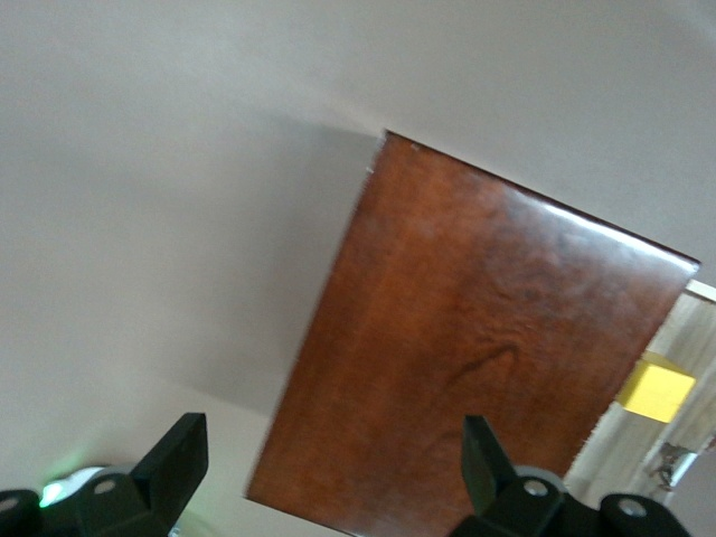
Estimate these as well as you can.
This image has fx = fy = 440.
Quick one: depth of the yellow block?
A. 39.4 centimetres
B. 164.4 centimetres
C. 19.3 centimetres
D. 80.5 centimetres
A. 39.4 centimetres
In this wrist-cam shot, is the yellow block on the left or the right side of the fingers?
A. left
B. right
B. right
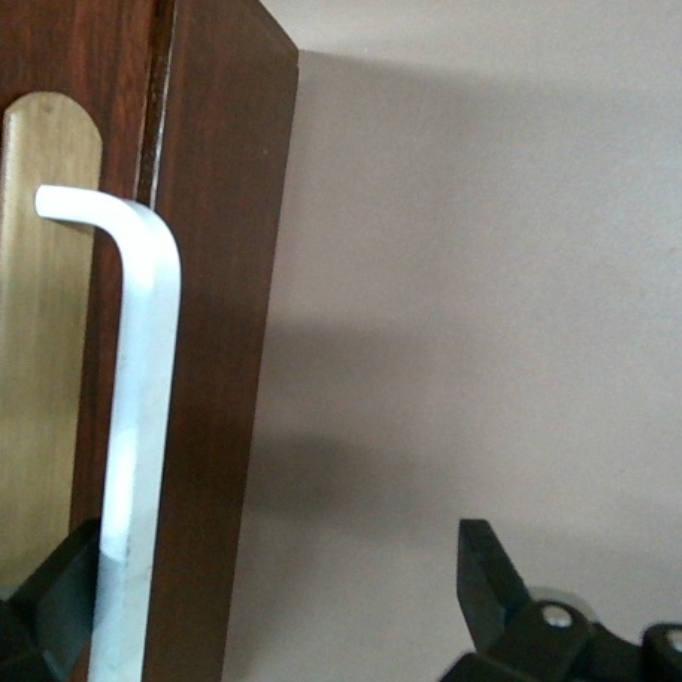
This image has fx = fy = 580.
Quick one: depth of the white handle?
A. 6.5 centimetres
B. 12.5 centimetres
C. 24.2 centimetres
B. 12.5 centimetres
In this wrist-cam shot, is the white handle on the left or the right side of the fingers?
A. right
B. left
B. left
